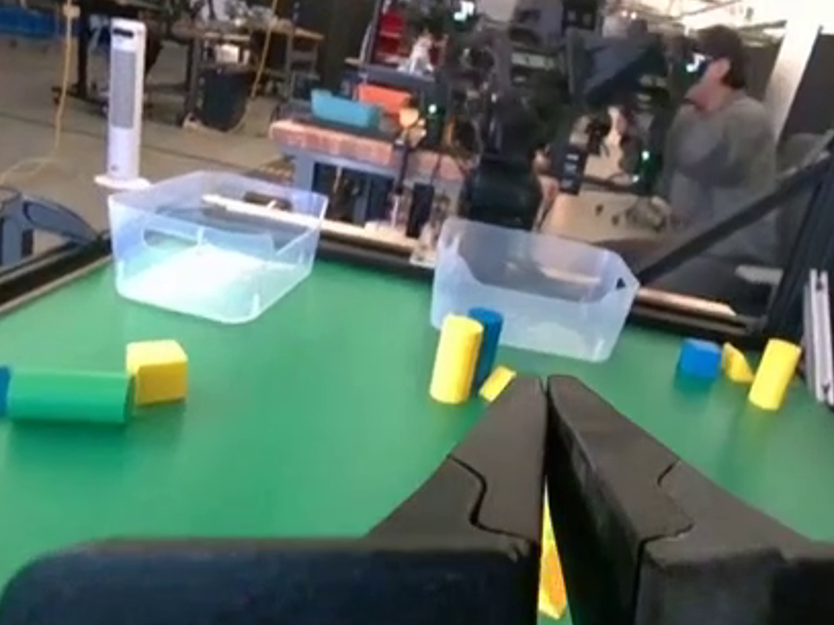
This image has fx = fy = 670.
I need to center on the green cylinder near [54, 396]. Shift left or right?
left
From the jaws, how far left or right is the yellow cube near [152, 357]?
0.231 m to the left to line up with the yellow cube near [152, 357].
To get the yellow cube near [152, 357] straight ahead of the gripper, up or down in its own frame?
In the gripper's frame, pointing straight at the yellow cube near [152, 357] requires the gripper to move down.
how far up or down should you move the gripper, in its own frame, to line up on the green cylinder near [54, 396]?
The TCP, moving up or down in gripper coordinates to center on the green cylinder near [54, 396], needs to go 0.132 m down.
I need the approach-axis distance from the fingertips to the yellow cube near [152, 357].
Close to 0.296 m.
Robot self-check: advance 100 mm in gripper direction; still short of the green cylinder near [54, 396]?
Yes.
